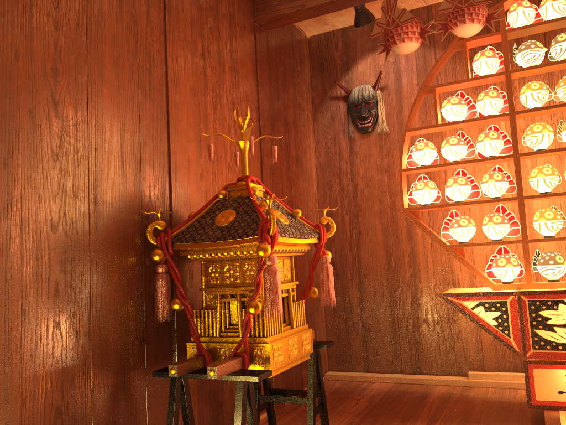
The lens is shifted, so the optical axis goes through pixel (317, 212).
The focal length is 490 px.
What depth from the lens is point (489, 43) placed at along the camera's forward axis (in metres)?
2.68

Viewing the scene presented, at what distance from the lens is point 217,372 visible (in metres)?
1.65

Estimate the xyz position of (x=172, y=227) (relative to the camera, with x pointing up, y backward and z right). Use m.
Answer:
(-0.07, -2.11, -0.62)

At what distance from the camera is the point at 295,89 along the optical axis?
3439 mm

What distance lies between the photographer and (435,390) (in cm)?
295

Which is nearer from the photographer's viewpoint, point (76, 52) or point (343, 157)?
point (76, 52)

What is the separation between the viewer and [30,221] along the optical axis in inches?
59.9

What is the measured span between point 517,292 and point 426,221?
1028 mm

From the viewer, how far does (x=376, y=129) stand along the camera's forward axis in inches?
137

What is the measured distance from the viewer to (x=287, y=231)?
195 cm

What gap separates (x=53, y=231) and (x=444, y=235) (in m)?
1.91

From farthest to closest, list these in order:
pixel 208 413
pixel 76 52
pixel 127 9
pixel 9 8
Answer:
pixel 208 413 > pixel 127 9 > pixel 76 52 > pixel 9 8

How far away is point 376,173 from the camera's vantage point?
3456mm

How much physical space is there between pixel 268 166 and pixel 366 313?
1.26 meters

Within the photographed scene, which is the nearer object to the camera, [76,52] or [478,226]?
[76,52]

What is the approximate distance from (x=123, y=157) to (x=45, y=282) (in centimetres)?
57

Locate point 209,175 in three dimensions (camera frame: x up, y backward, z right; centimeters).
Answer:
(18, -241, -53)

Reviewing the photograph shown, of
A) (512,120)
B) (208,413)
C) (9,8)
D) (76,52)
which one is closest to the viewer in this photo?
(9,8)

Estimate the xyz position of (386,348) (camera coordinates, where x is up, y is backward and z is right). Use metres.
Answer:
(-0.93, -3.34, 0.47)

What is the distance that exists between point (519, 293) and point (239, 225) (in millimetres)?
1390

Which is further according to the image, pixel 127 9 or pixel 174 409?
pixel 127 9

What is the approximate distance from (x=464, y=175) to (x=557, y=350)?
3.29ft

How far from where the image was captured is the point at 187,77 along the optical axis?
91.5 inches
